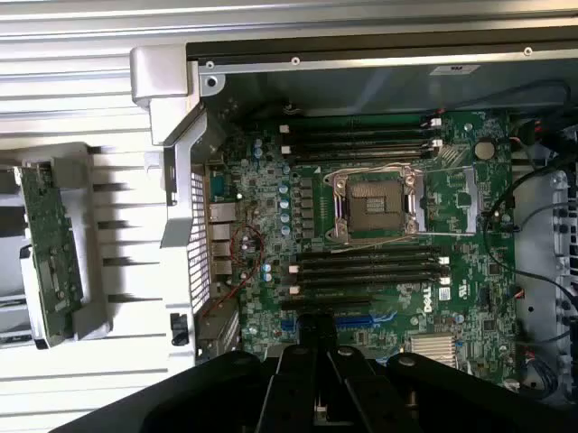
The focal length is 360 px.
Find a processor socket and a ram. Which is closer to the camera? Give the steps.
Processor socket: at (375, 206), depth: about 35.6 cm
Ram: at (51, 240), depth: about 31.6 cm
Depths: 31.6 < 35.6
Closer to the camera: ram
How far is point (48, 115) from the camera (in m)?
0.37
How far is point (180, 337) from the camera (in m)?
0.21
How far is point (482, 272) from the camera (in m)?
0.36
